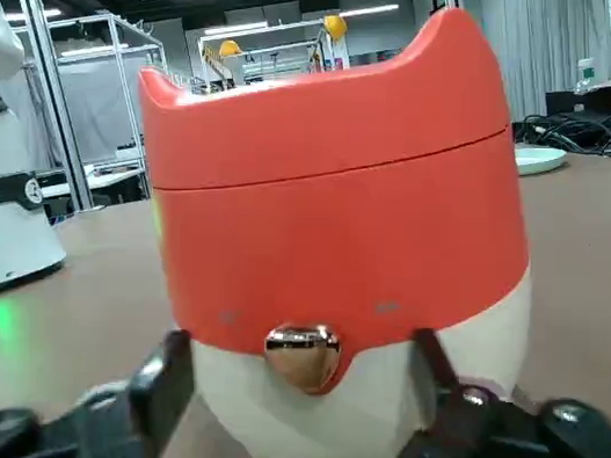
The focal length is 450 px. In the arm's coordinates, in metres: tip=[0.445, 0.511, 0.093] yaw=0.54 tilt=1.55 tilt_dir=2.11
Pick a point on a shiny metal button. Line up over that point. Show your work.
Shiny metal button: pixel (302, 354)
Where the gripper would land: (306, 338)
Error right in the picture ≈ -0.001 m
Error up in the picture ≈ -0.006 m
Picture right, in the arm's axes = (cos(yaw), sin(yaw)) = (cos(0.54), sin(0.54)) = (0.858, 0.514)
Picture up, in the arm's axes = (-sin(yaw), cos(yaw)) = (-0.514, 0.858)
Move = error right × picture right + error up × picture up = -0.001 × (0.858, 0.514) + (-0.006) × (-0.514, 0.858) = (0.002, -0.006) m
New position = tip + move = (0.445, 0.511) + (0.002, -0.006) = (0.447, 0.505) m
Length of the move = √(0.002² + (-0.006)²) = 0.006 m
Already lined up (within 0.02 m)? 0.006 < 0.02, so yes
